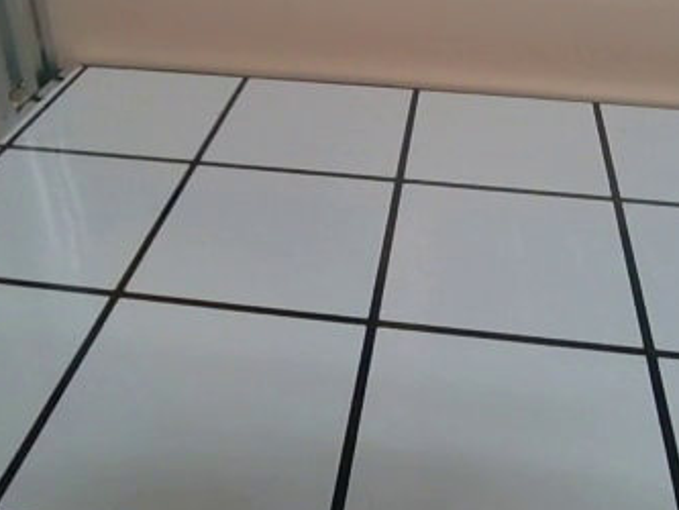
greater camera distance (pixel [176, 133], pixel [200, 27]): pixel [200, 27]
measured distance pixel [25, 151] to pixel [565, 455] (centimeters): 29
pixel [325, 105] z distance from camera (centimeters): 44
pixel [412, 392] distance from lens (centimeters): 27
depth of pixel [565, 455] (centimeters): 25
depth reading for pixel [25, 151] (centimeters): 40
